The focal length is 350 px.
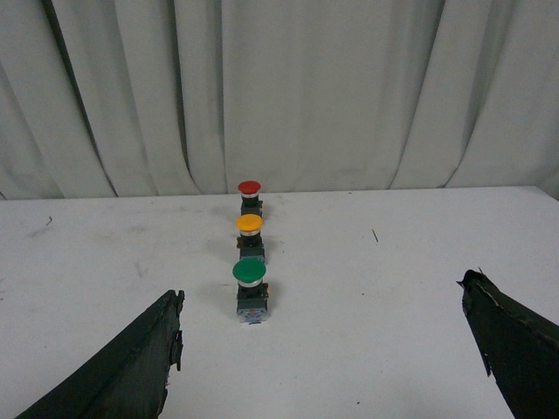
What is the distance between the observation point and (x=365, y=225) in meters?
0.613

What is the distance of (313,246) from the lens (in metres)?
0.563

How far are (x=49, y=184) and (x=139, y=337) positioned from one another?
29.92 inches

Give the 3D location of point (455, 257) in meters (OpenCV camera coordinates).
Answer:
(0.271, 0.067, 0.534)

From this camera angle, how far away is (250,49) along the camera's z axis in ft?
1.788

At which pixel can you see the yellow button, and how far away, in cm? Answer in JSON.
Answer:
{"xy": [250, 235], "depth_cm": 48.5}

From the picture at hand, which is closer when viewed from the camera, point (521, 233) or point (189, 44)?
point (189, 44)

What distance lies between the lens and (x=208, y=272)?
51.3cm

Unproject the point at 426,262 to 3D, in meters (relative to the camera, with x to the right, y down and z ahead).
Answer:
(0.222, 0.073, 0.524)

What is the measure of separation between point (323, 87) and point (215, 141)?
0.705ft

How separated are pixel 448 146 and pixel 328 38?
0.997ft

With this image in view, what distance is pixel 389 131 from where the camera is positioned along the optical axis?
25.17 inches

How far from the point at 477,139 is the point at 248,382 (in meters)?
0.582

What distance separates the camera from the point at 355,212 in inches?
25.65

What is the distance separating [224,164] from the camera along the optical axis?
672mm

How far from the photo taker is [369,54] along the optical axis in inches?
21.88

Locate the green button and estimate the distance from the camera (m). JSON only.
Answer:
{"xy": [250, 288], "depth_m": 0.400}

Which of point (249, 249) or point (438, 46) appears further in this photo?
point (438, 46)

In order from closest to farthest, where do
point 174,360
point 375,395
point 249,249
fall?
point 174,360 < point 375,395 < point 249,249
